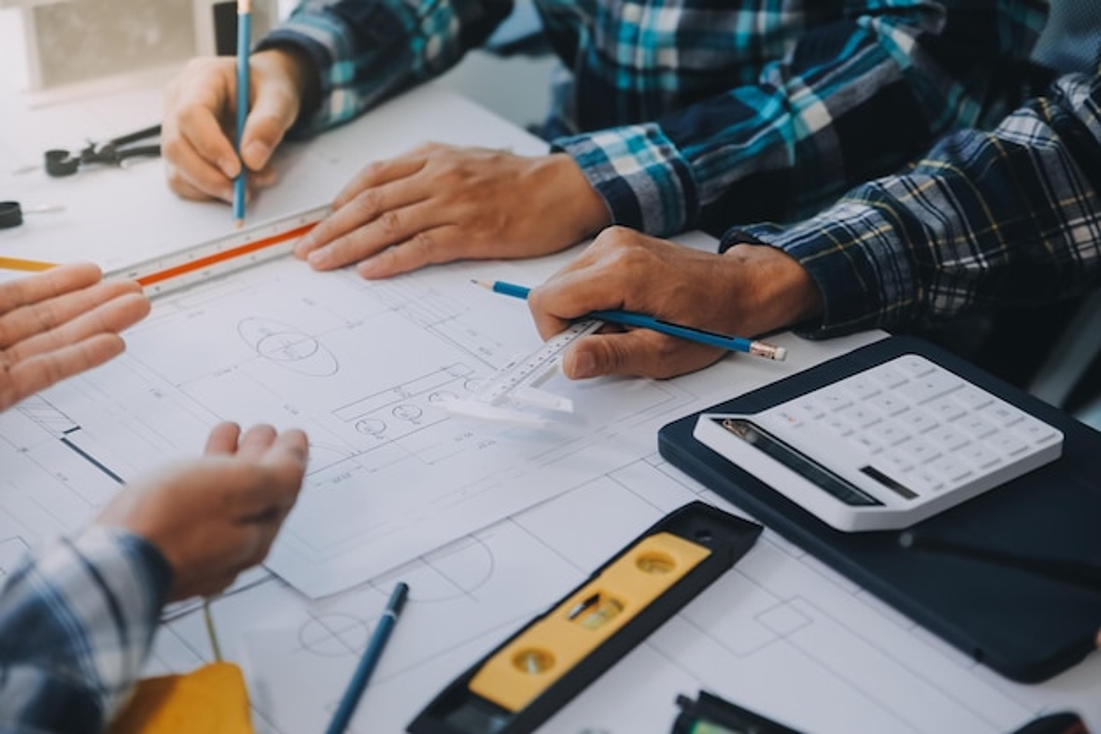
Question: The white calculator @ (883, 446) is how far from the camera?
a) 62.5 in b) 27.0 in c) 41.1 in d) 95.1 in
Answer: c

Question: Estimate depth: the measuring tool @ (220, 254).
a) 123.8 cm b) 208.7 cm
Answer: a

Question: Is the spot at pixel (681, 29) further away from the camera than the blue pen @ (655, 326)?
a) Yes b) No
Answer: a

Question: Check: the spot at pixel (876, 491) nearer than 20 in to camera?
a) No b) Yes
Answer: a

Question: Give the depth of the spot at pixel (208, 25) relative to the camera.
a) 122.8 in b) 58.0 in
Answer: b

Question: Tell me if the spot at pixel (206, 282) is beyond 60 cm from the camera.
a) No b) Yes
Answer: b

